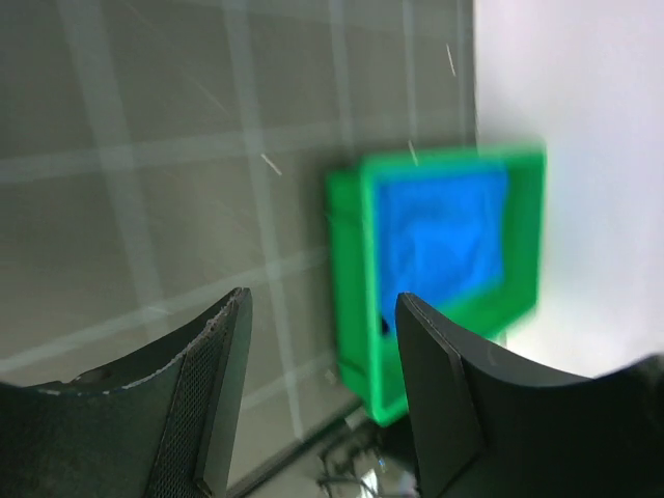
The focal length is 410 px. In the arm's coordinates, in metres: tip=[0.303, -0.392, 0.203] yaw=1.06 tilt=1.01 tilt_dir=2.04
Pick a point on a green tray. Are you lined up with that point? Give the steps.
Green tray: pixel (369, 363)
Going straight down, the gripper lands at: (151, 256)
Offset right in the image ≈ 0.174 m
Offset up in the image ≈ -0.108 m
Image right, in the arm's axes = (cos(yaw), sin(yaw)) = (cos(1.06), sin(1.06)) = (0.489, 0.872)
Image up, in the arm's axes = (-sin(yaw), cos(yaw)) = (-0.872, 0.489)
Move = offset right × image right + offset up × image up = 0.174 × (0.489, 0.872) + (-0.108) × (-0.872, 0.489) = (0.179, 0.099) m
New position = tip + move = (0.303, -0.392) + (0.179, 0.099) = (0.482, -0.293) m
Distance to move = √(0.179² + 0.099²) = 0.205 m
Lined up (within 0.02 m)? 0.205 ≥ 0.02, so no
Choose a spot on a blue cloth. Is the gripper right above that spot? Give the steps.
Blue cloth: pixel (441, 222)
Going straight down, the gripper lands at: (151, 256)
Offset right in the image ≈ 0.333 m
Offset up in the image ≈ 0.018 m
Image right, in the arm's axes = (cos(yaw), sin(yaw)) = (cos(1.06), sin(1.06)) = (0.489, 0.872)
Image up, in the arm's axes = (-sin(yaw), cos(yaw)) = (-0.872, 0.489)
Move = offset right × image right + offset up × image up = 0.333 × (0.489, 0.872) + 0.018 × (-0.872, 0.489) = (0.147, 0.299) m
New position = tip + move = (0.303, -0.392) + (0.147, 0.299) = (0.450, -0.093) m
Distance to move = √(0.147² + 0.299²) = 0.333 m
Lined up (within 0.02 m)? 0.333 ≥ 0.02, so no
